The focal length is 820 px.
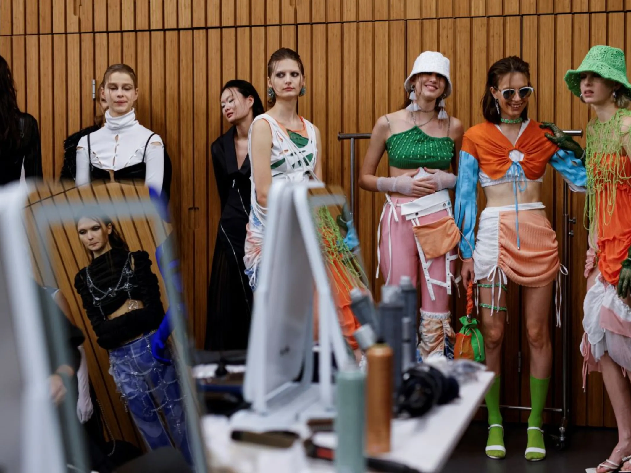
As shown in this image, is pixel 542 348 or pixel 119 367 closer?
pixel 119 367

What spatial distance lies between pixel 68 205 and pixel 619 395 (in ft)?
10.3

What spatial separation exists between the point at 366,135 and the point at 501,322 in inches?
48.5

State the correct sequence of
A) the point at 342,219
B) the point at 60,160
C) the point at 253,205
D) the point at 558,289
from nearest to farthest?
1. the point at 342,219
2. the point at 253,205
3. the point at 558,289
4. the point at 60,160

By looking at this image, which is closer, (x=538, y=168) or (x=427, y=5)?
(x=538, y=168)

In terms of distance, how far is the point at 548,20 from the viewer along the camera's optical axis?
4.57m

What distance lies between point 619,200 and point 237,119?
2.10 m

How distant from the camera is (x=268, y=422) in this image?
1.70 metres

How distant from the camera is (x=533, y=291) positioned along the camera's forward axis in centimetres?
396

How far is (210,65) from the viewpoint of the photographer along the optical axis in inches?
198

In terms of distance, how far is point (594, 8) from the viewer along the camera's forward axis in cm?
452

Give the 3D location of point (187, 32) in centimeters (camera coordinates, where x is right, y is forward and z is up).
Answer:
(-79, 506, 127)

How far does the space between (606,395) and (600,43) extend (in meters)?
1.96

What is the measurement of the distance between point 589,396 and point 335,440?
335 cm

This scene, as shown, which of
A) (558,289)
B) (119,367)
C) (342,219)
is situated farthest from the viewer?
(558,289)

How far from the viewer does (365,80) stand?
483cm

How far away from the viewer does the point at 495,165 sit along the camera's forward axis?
3927mm

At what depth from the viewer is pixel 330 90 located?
4883 mm

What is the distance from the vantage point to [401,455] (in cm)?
159

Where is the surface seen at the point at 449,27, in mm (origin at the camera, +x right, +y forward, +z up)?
(769, 4682, 1197)

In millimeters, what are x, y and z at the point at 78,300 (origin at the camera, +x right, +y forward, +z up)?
(-373, 1283, -100)

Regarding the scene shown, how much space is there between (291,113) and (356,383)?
2.46 metres

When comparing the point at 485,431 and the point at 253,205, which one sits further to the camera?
the point at 485,431
